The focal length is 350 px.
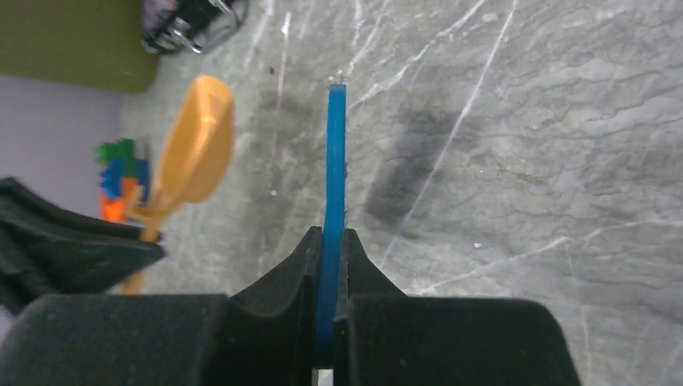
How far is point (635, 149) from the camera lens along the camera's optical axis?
160mm

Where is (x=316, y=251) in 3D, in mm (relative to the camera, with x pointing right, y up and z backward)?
(-10, -19, -111)

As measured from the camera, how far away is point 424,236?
230 mm

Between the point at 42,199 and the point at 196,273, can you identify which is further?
the point at 196,273

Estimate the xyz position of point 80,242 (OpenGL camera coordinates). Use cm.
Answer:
(-20.4, -3.9, -26.4)

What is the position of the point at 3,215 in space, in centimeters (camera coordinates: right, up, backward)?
(-22.7, -1.6, -22.8)

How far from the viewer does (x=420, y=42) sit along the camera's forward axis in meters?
0.240

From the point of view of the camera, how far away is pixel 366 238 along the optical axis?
0.859 ft

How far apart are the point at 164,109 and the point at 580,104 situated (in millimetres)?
540

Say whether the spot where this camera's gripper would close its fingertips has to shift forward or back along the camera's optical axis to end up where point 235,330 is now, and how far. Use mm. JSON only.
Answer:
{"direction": "back", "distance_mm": 111}

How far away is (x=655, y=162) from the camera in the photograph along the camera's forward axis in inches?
6.12

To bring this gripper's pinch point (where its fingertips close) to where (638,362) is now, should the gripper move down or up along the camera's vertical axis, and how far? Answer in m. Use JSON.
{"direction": "down", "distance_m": 0.059}

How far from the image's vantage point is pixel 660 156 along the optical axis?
0.154m

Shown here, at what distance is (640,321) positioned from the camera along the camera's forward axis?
0.156 m

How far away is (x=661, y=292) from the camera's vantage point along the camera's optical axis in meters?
0.152

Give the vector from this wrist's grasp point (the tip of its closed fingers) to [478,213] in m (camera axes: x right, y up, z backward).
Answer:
(0.084, 0.006, -0.058)

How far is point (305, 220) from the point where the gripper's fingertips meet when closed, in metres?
0.162

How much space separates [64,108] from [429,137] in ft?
2.364

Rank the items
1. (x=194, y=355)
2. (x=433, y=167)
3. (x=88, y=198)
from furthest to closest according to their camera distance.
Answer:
(x=88, y=198) > (x=433, y=167) > (x=194, y=355)

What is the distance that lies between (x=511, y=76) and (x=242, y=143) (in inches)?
10.91

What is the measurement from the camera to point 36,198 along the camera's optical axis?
0.882 ft

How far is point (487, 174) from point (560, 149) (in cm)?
3.9

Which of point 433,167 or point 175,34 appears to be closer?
point 433,167

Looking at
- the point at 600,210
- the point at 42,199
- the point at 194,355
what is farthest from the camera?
the point at 42,199

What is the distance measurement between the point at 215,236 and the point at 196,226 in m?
0.052

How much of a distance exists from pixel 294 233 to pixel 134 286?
0.501 ft

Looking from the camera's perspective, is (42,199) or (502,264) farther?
(42,199)
